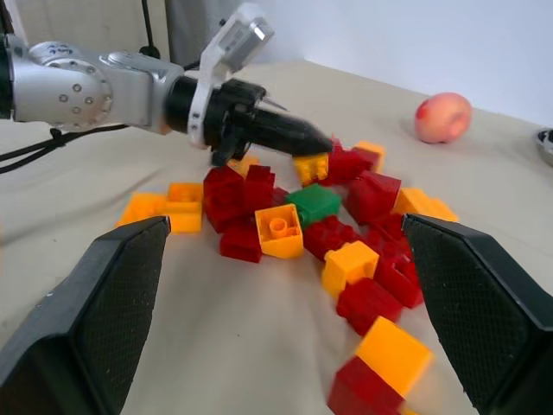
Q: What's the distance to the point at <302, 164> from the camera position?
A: 30.4 centimetres
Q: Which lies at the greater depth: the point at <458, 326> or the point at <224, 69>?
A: the point at <224, 69>
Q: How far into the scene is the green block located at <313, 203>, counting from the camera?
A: 28.3 centimetres
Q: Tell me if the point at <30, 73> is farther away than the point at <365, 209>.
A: no
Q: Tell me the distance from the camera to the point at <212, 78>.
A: 26.0 centimetres
